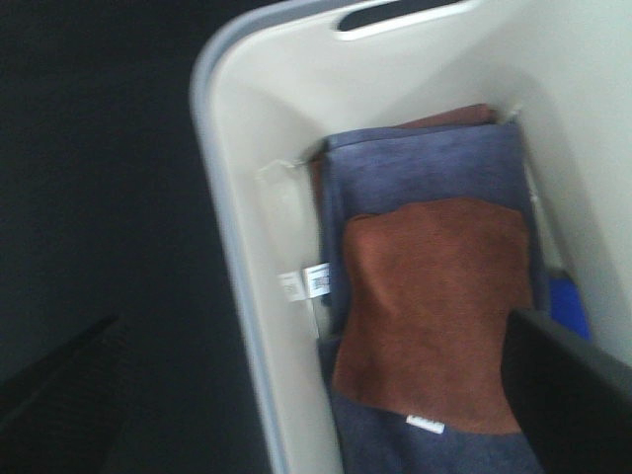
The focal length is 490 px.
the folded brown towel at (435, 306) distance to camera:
33.7cm
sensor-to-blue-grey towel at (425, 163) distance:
42.0cm
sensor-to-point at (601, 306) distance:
37.3cm
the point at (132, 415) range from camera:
42.6cm
